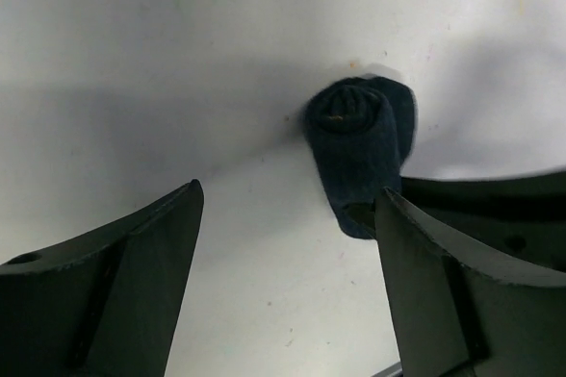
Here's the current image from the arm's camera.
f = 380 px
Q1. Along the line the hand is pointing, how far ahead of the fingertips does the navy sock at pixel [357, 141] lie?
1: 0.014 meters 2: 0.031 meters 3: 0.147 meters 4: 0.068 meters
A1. 2

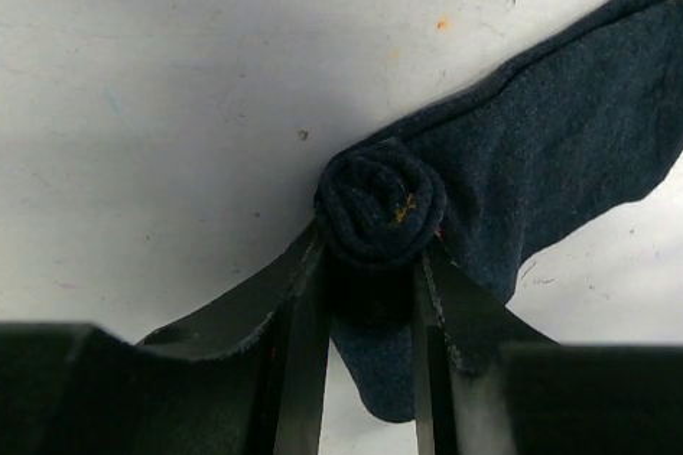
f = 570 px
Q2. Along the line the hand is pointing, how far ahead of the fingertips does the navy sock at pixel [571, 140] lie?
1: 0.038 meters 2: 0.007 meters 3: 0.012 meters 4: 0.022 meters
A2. 1

